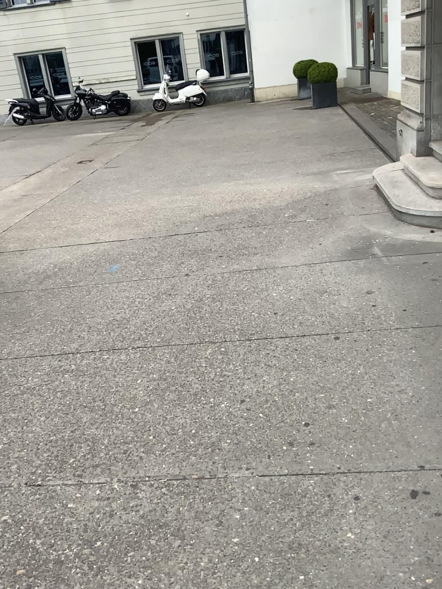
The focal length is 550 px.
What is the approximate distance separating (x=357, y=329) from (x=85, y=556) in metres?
1.85

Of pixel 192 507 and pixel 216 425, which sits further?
pixel 216 425

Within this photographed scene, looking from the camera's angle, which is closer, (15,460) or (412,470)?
(412,470)

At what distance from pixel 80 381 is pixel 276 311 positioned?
126 cm

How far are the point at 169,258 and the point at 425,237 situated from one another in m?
2.06

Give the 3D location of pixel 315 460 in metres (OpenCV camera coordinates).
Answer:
(0.38, 0.66, 2.25)

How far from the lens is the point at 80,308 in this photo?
13.0 ft

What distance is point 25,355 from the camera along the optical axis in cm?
341

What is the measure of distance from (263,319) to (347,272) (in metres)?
0.83

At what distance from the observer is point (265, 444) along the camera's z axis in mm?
2377

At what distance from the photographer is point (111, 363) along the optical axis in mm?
3179

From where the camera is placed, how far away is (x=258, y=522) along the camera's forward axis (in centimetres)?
200

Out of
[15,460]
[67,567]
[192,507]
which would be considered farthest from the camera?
[15,460]

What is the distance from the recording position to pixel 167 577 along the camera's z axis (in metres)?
1.85

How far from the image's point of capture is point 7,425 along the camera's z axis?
2.77 metres

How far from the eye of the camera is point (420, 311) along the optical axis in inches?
127

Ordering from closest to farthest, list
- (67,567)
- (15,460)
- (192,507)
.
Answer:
(67,567)
(192,507)
(15,460)

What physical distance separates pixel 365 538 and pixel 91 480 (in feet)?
3.64

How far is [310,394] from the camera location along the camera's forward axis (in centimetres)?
266

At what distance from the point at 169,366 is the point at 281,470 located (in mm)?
1049

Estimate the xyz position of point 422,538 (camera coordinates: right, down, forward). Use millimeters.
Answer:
(663, 801, 1848)

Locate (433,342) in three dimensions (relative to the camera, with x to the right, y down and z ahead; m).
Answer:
(1.11, 0.25, 2.91)
